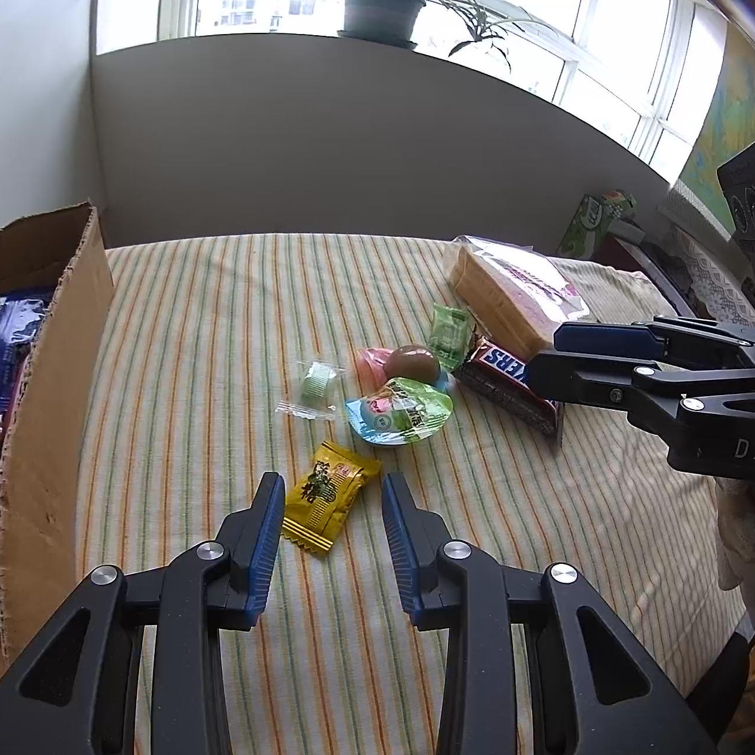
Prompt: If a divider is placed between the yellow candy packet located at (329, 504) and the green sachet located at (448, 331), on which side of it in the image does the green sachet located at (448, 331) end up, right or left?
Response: right

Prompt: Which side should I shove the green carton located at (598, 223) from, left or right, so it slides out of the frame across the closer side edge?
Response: left

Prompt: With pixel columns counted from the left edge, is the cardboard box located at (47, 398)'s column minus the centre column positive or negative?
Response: negative

